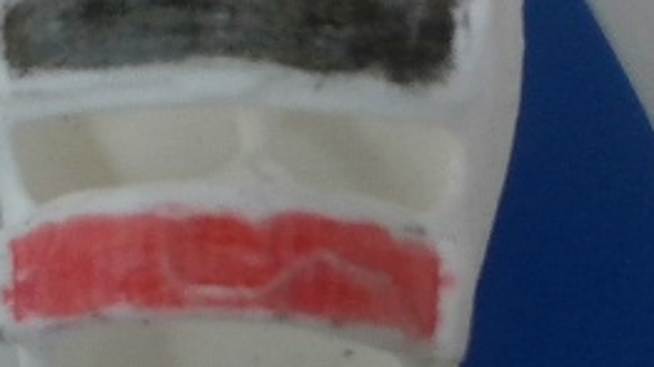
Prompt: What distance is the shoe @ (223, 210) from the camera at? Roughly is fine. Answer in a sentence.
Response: In this image, the depth of the shoe @ (223, 210) is roughly 9 cm.

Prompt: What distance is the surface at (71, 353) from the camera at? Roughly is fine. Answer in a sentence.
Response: In this image, the depth of the surface at (71, 353) is roughly 9 cm.

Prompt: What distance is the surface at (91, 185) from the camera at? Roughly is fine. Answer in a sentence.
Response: In this image, the depth of the surface at (91, 185) is roughly 10 cm.

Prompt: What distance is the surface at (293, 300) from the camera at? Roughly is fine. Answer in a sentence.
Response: In this image, the depth of the surface at (293, 300) is roughly 9 cm.

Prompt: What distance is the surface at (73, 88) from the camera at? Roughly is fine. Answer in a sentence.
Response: In this image, the depth of the surface at (73, 88) is roughly 10 cm.

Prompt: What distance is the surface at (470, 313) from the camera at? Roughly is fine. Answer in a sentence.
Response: In this image, the depth of the surface at (470, 313) is roughly 19 cm.

